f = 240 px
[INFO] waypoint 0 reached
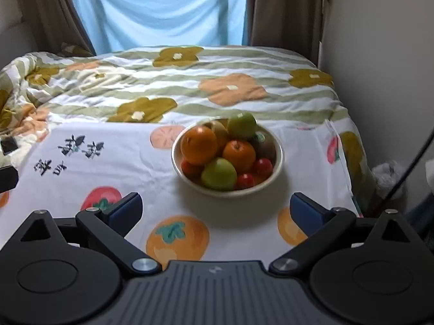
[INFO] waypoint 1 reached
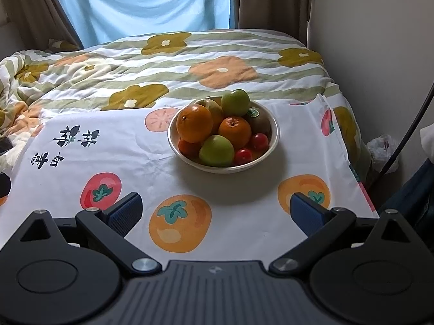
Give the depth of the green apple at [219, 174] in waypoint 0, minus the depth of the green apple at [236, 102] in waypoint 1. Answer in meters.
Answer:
-0.060 m.
